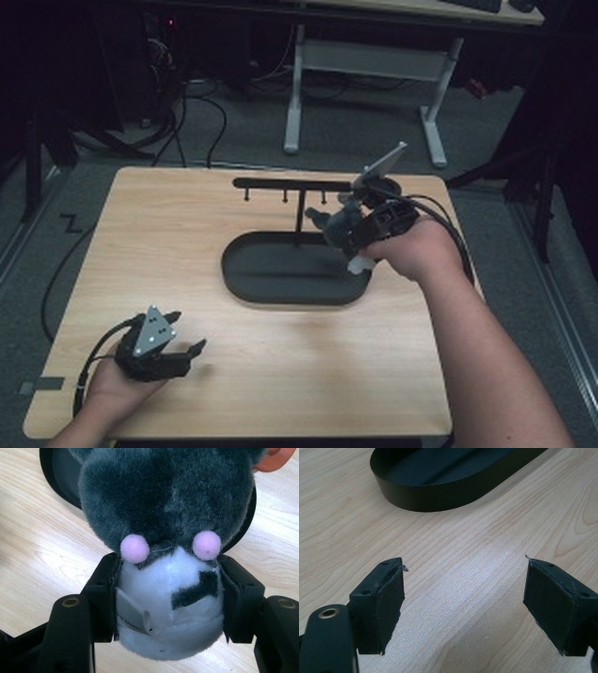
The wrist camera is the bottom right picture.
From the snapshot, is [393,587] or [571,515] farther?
[571,515]

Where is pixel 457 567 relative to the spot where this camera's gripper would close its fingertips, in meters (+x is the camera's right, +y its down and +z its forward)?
(-0.001, -0.002, 0.049)

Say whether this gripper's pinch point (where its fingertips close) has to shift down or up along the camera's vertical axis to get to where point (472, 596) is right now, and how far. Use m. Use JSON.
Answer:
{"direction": "down", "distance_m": 0.018}

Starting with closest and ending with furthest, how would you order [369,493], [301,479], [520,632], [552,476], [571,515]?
1. [520,632]
2. [571,515]
3. [552,476]
4. [369,493]
5. [301,479]

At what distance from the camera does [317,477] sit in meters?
0.281

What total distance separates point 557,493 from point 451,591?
0.473 feet

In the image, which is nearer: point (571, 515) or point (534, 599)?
point (534, 599)

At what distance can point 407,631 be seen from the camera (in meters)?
0.137

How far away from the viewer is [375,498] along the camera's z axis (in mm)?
234

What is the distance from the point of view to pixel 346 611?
0.067 m

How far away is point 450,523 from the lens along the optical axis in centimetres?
19.4

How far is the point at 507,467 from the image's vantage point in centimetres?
21.3

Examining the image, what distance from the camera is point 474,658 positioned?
0.402ft

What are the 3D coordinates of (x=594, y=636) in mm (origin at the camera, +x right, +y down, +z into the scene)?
(48, 25, 67)

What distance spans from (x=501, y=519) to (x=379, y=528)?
0.392 ft

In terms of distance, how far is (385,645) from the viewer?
0.250 feet

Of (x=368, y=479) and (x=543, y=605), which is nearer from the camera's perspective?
(x=543, y=605)

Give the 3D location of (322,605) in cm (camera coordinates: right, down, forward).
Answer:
(-9.9, 3.5, 15.8)

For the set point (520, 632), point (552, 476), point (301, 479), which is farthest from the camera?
point (301, 479)

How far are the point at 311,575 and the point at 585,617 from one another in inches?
7.87

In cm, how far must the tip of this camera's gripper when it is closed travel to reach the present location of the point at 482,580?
4.4

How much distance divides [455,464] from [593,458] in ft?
0.502

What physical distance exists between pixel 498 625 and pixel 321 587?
0.145 m

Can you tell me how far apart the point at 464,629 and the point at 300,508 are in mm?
242

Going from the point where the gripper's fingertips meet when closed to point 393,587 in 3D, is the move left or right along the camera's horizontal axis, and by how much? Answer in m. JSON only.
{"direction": "left", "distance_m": 0.031}

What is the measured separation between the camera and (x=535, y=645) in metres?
0.122

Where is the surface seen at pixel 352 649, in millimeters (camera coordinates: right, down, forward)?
(-26, 24, 54)
